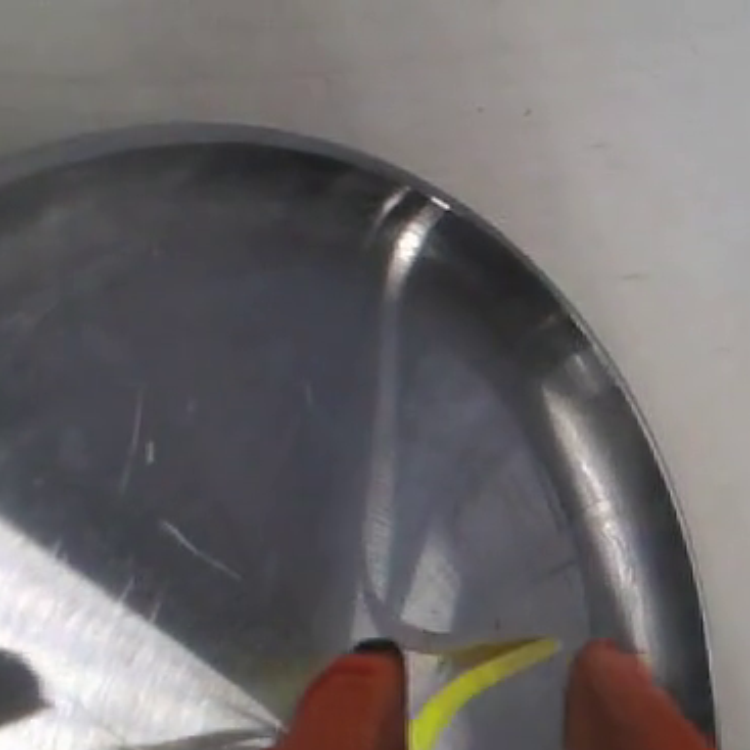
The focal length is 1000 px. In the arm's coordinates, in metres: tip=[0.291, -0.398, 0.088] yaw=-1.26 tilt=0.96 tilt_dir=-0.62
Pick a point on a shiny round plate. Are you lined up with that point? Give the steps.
Shiny round plate: pixel (640, 513)
Going straight down, the gripper lands at: (117, 677)
Offset right in the image ≈ 0.150 m
Offset up in the image ≈ 0.037 m
Image right, in the arm's axes = (cos(yaw), sin(yaw)) = (cos(-1.26), sin(-1.26)) = (0.306, -0.952)
Image up, in the arm's axes = (-sin(yaw), cos(yaw)) = (0.952, 0.306)
Move = offset right × image right + offset up × image up = 0.150 × (0.306, -0.952) + 0.037 × (0.952, 0.306) = (0.081, -0.131) m
New position = tip + move = (0.291, -0.398) + (0.081, -0.131) = (0.372, -0.529) m
Distance to move = √(0.081² + (-0.131)²) = 0.154 m
Lined up (within 0.02 m)? 0.154 ≥ 0.02, so no
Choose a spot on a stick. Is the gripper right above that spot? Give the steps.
Stick: pixel (446, 706)
Going straight down, the gripper lands at: (117, 677)
Offset right in the image ≈ 0.081 m
Offset up in the image ≈ -0.011 m
Image right, in the arm's axes = (cos(yaw), sin(yaw)) = (cos(-1.26), sin(-1.26)) = (0.306, -0.952)
Image up, in the arm's axes = (-sin(yaw), cos(yaw)) = (0.952, 0.306)
Move = offset right × image right + offset up × image up = 0.081 × (0.306, -0.952) + (-0.011) × (0.952, 0.306) = (0.014, -0.080) m
New position = tip + move = (0.291, -0.398) + (0.014, -0.080) = (0.305, -0.478) m
Distance to move = √(0.014² + (-0.080)²) = 0.081 m
Lined up (within 0.02 m)? 0.081 ≥ 0.02, so no
